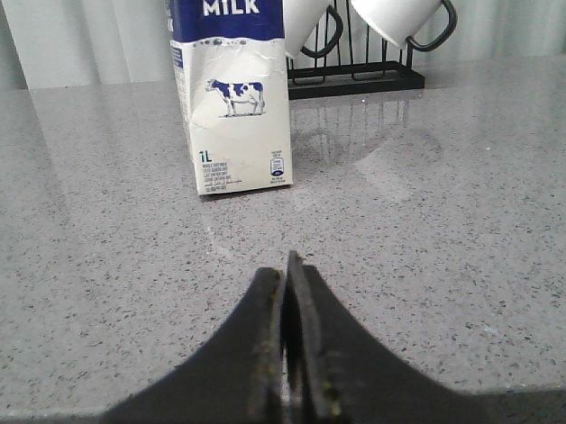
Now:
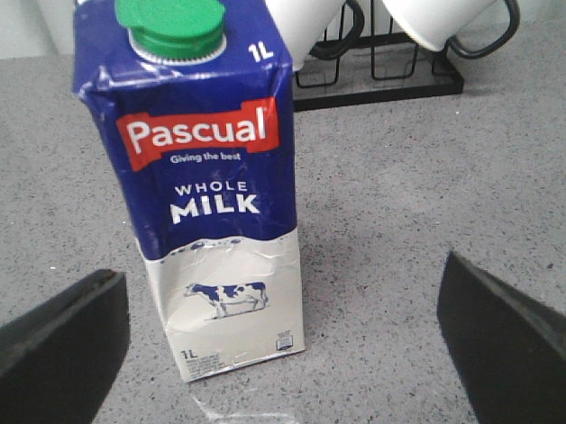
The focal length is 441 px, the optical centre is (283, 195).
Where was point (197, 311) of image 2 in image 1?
[214, 108]
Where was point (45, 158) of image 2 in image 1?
[90, 124]
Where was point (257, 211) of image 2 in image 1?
[258, 11]
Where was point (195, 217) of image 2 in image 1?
[217, 16]
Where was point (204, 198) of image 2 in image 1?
[224, 0]
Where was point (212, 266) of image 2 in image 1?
[226, 64]
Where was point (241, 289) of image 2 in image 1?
[246, 88]
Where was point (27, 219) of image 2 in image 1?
[75, 147]
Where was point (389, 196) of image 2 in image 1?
[364, 128]
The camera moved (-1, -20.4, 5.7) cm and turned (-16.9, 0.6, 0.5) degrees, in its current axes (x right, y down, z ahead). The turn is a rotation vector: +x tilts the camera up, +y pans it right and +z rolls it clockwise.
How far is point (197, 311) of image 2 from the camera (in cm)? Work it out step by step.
Match in image 1: (214, 108)
Lens distortion: small
With the camera's turn undone = (214, 108) rotated by (16.9, -0.6, -0.5) degrees = (200, -40)
Parallax in y = -40 − 311 = -351 px
Pixels from centre = -40 − 195 = -235 px
Depth = (focal length × move down − pixels from centre × move ahead) ÷ parallax = (441 × (-20.4) − (-235) × 5.7) ÷ (-351) = (-8996.4 − (-1339.5)) ÷ (-351) = -7656.9 ÷ (-351) = 21.8 cm
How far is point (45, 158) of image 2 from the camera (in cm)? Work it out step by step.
Match in image 1: (90, 124)
Lens distortion: small
With the camera's turn undone = (90, 124) rotated by (16.9, -0.6, -0.5) degrees = (64, -19)
Parallax in y = -19 − 158 = -177 px
Pixels from centre = -19 − 195 = -214 px
Depth = (focal length × move down − pixels from centre × move ahead) ÷ parallax = (441 × (-20.4) − (-214) × 5.7) ÷ (-177) = (-8996.4 − (-1219.8)) ÷ (-177) = -7776.6 ÷ (-177) = 43.9 cm
